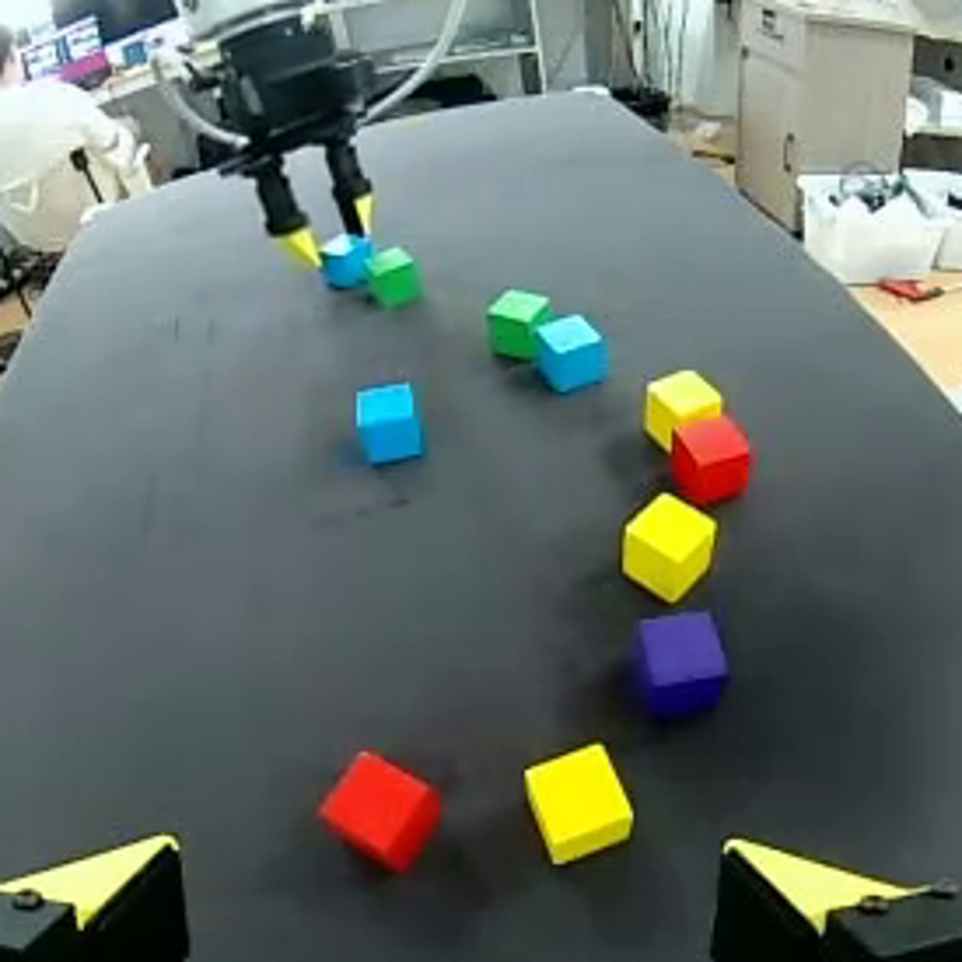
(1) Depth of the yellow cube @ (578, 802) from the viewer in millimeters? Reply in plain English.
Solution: Looking through the camera, the yellow cube @ (578, 802) is about 246 millimetres away.
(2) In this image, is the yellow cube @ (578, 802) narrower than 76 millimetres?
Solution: Yes.
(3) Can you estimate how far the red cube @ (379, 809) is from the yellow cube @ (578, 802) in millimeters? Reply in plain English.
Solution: distance from the yellow cube @ (578, 802) to the red cube @ (379, 809) is roughly 71 millimetres
